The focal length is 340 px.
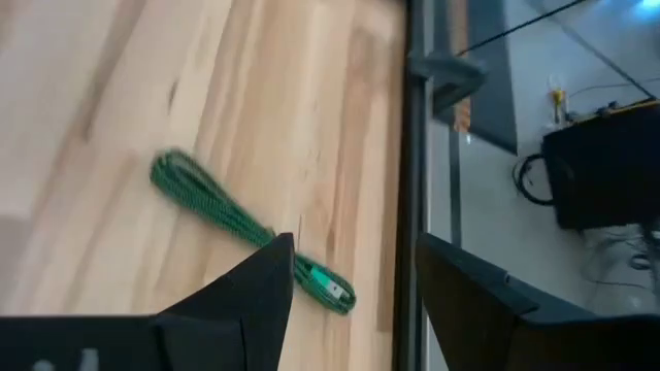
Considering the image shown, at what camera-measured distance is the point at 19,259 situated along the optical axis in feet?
0.574

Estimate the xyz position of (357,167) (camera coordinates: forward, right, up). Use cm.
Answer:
(29.8, 2.7, 1.9)

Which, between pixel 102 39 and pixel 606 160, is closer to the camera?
pixel 102 39

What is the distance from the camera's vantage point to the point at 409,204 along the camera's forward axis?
30.0 cm

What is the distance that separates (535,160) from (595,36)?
175.0 cm

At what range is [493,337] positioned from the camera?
6.7 centimetres

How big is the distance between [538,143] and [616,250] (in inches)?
30.95

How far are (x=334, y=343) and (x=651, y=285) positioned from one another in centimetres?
247.5

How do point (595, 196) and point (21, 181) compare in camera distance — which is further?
point (595, 196)

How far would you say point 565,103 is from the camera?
90.68 inches

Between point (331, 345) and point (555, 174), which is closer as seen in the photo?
point (331, 345)

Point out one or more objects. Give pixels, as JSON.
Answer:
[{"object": "green cable", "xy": [232, 223]}]

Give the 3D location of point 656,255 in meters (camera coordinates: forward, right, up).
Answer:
(1.809, 1.797, -0.364)

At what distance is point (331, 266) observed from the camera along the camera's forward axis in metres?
0.263

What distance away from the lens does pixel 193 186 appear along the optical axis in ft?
0.705

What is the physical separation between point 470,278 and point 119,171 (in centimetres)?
21.2

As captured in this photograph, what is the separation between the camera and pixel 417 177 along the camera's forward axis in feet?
1.008

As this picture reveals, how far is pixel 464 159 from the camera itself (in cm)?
161.5
